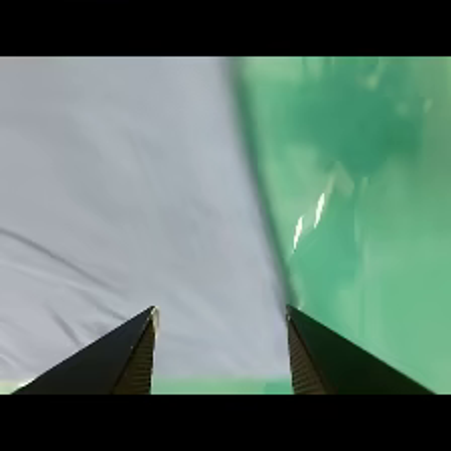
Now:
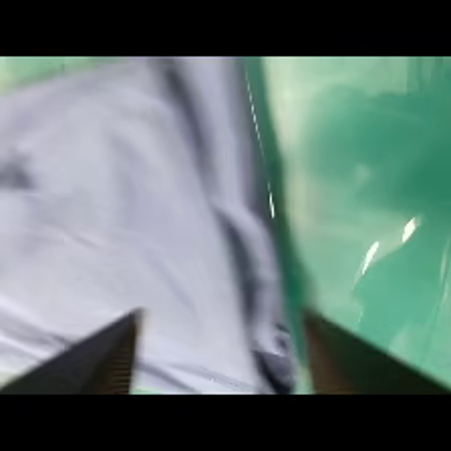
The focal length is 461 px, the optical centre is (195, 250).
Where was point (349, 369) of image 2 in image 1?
on the gripper
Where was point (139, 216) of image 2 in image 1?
out of view
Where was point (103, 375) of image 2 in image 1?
on the gripper
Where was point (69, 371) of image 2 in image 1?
on the gripper
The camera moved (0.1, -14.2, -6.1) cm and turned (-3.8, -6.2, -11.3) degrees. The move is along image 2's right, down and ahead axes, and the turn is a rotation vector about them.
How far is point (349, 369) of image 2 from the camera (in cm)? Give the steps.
Same point in image 1: it moves with the camera, so can't triangulate
Estimated depth ≈ 12.1 cm
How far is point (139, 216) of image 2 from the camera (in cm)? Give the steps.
Same point in image 1: out of view, so can't triangulate
Estimated depth ≈ 25.7 cm
